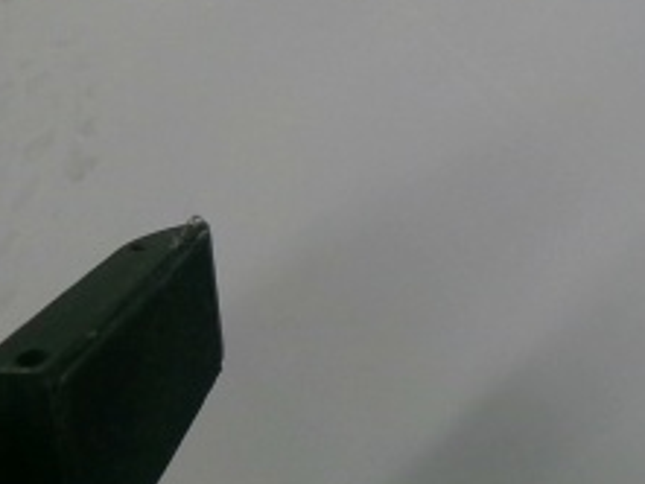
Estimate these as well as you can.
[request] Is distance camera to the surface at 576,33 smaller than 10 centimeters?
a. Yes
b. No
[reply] b.
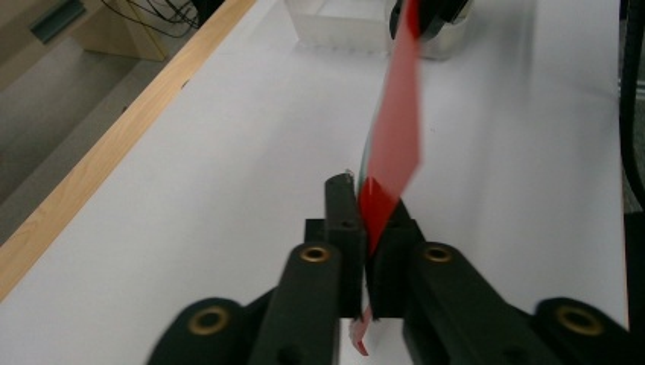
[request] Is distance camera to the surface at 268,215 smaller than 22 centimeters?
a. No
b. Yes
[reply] a.
